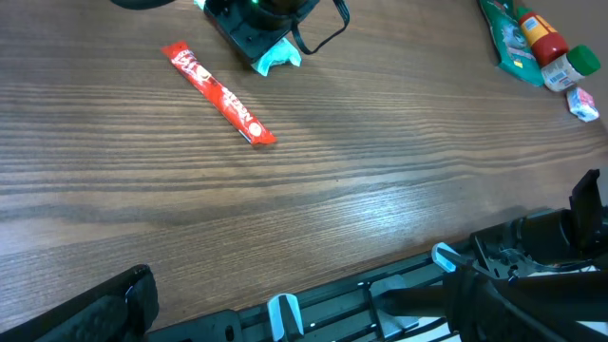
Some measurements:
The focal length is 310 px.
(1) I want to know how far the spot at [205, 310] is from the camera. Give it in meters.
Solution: 0.261 meters
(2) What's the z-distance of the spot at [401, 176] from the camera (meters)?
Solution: 0.408 meters
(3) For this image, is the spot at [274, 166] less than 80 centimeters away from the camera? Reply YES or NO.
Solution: YES
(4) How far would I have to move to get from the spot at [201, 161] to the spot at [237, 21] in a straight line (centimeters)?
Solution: 13.9 centimeters
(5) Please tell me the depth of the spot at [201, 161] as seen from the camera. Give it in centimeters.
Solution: 31.0 centimeters
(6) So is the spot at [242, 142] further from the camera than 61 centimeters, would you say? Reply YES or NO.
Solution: NO
